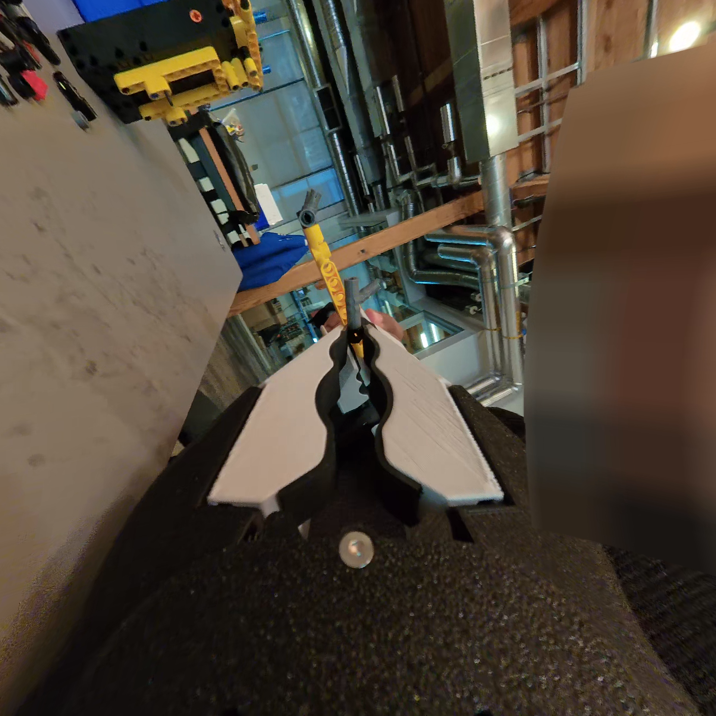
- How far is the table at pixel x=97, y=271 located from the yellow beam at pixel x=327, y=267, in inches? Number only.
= 3.7
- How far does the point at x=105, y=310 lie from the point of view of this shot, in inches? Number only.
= 4.4
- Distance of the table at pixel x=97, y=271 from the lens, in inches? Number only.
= 4.6
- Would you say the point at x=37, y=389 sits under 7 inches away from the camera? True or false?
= true
